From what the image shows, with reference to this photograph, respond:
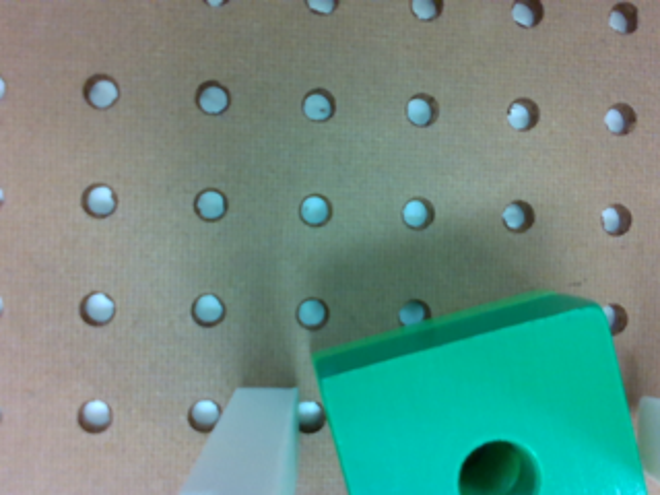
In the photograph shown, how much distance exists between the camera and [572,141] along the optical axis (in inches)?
6.29

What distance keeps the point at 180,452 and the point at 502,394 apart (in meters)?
0.077

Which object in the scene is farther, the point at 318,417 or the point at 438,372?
the point at 318,417

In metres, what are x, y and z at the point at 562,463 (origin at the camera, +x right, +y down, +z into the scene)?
(0.047, 0.044, 0.130)

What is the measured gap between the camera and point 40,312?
0.487 ft

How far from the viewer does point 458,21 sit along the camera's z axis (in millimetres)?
156

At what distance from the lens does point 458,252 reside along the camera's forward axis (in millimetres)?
158

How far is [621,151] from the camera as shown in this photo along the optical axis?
0.161 meters

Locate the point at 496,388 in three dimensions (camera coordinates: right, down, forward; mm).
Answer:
(33, 29, 128)

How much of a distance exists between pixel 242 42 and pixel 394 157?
0.150ft

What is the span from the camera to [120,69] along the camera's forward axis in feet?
0.487

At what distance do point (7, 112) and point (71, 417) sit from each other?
0.072 m

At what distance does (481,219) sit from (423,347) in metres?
0.043

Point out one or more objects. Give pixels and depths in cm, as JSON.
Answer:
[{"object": "green block", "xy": [483, 411], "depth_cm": 12.8}]

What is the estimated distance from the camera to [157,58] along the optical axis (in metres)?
0.149

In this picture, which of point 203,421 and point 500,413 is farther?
point 203,421

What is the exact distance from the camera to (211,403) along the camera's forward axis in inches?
6.06
